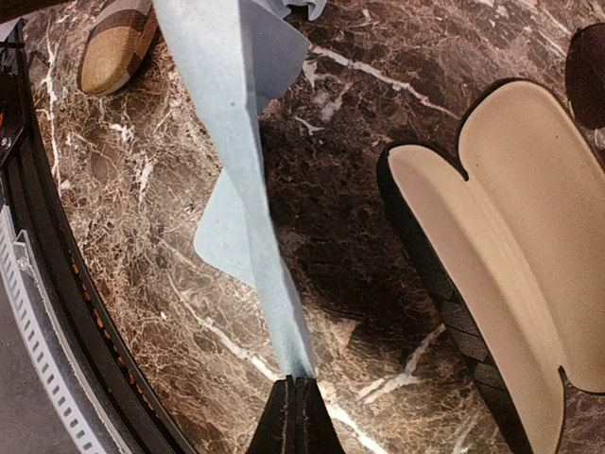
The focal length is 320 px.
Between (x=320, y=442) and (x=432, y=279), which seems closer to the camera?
(x=320, y=442)

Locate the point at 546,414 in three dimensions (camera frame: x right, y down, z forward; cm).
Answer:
(11.4, 8.4, 9.8)

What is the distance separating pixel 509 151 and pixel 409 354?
4.24 inches

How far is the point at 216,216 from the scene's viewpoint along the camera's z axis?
0.578 ft

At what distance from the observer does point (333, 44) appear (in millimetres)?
173

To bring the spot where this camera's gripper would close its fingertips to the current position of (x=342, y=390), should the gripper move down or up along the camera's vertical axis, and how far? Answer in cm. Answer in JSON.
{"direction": "down", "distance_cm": 3.1}

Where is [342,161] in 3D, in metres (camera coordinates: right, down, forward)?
(0.025, -0.034, 0.164)

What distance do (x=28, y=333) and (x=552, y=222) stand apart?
0.384 m

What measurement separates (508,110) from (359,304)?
11.5cm

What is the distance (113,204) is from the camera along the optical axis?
20.2cm

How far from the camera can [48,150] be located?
235 mm

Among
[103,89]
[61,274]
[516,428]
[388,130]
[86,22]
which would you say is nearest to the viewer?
[516,428]

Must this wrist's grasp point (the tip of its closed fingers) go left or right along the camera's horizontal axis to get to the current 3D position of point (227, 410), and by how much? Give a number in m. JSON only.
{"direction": "left", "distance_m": 0.039}

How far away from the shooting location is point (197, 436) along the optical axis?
16.8 cm

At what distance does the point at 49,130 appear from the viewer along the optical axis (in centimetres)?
23.9

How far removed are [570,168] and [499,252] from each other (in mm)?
54

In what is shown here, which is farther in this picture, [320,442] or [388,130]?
[388,130]

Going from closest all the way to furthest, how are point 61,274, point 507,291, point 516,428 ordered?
point 516,428 → point 507,291 → point 61,274

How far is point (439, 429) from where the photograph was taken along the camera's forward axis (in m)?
0.135

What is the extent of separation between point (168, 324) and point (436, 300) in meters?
0.150

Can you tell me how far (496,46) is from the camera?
0.480ft

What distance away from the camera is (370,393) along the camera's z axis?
0.147 meters

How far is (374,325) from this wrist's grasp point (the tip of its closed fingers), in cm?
7.0

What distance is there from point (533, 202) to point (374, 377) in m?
0.114

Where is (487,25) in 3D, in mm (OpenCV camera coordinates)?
(120, -125, 149)

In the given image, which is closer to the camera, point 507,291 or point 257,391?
point 507,291

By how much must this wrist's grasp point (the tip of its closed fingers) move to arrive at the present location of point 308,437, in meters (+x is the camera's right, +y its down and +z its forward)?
(0.003, -0.005, -0.031)
